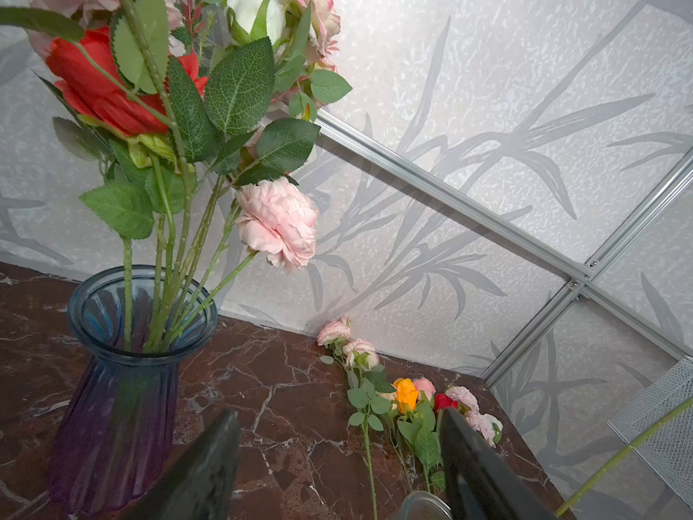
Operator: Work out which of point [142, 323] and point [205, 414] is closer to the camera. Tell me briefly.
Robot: Point [142, 323].
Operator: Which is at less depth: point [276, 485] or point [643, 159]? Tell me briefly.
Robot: Looks like point [276, 485].
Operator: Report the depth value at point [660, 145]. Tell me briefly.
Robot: It's about 64.0 centimetres away.
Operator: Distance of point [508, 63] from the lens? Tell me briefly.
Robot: 49.7 centimetres, roughly.
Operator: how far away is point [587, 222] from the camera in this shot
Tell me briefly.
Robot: Somewhere near 70.9 centimetres.
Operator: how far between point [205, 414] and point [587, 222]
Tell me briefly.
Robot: Just about 87.8 centimetres.
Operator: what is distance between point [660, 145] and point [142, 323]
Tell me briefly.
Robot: That's roughly 97.5 centimetres.
